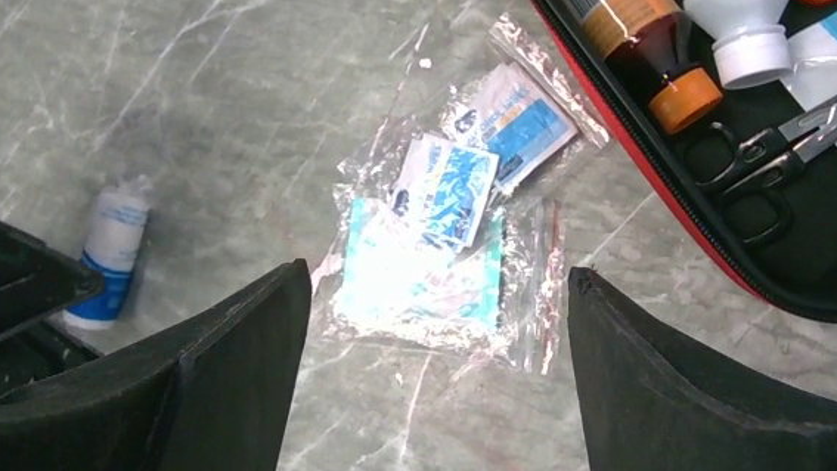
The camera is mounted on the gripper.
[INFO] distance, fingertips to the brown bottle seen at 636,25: 17.6 centimeters
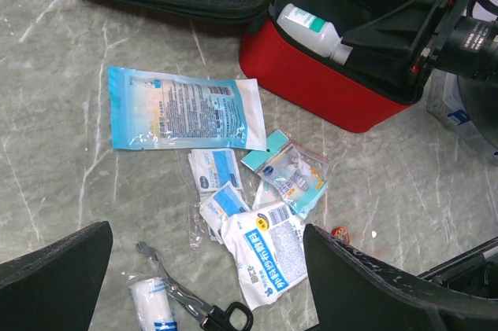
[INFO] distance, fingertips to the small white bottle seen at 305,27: 37.2 centimeters
